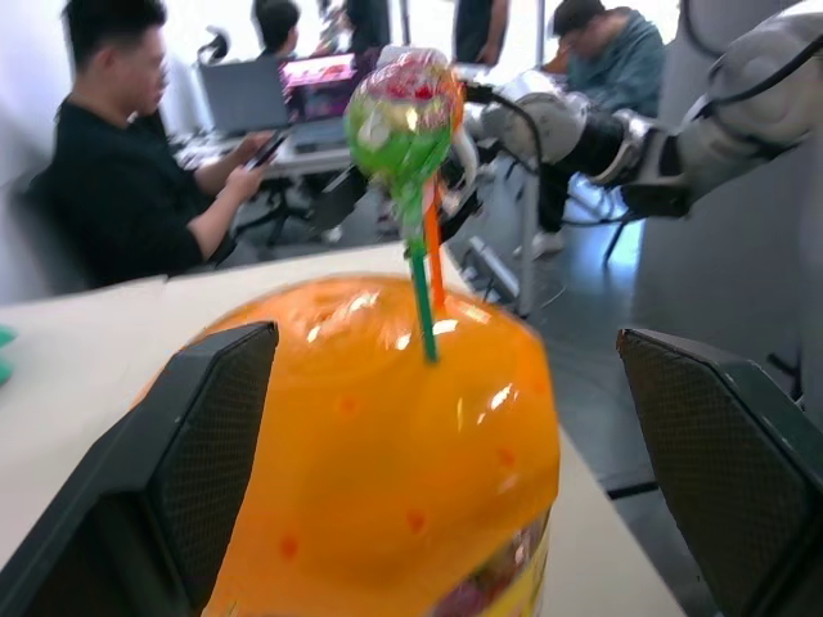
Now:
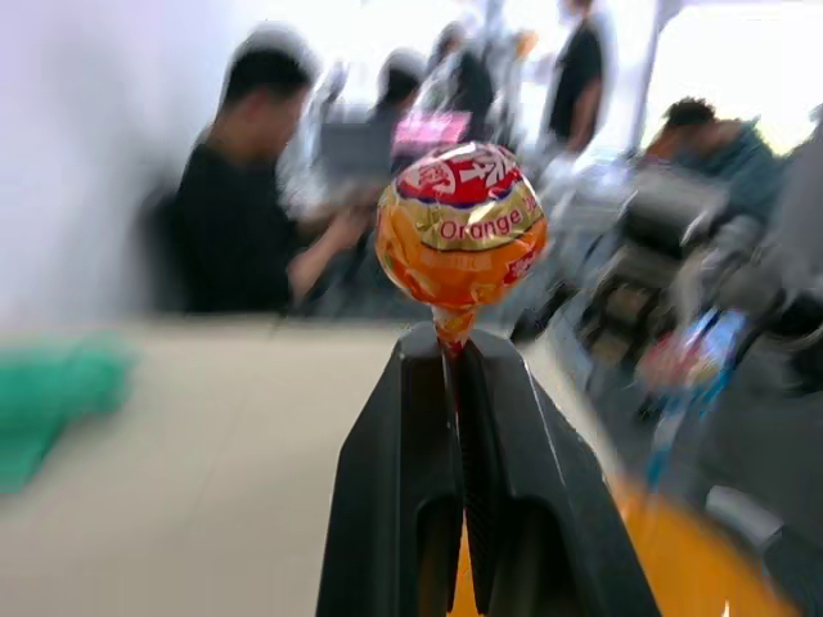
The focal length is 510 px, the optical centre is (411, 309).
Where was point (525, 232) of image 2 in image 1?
moved
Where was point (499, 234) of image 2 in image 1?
moved
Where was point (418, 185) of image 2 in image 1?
moved
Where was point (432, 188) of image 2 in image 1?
moved
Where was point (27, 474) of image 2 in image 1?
out of view
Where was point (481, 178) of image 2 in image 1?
moved
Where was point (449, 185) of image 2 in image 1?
moved
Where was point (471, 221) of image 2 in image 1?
moved
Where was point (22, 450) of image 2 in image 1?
out of view
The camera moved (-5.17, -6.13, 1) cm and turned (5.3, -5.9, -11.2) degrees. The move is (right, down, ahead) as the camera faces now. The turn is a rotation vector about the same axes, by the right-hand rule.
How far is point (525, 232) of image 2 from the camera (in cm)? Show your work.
Match in image 1: it moved, so can't triangulate
Depth ≈ 7.9 cm
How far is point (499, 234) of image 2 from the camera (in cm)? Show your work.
Match in image 1: it moved, so can't triangulate
Depth ≈ 7.7 cm
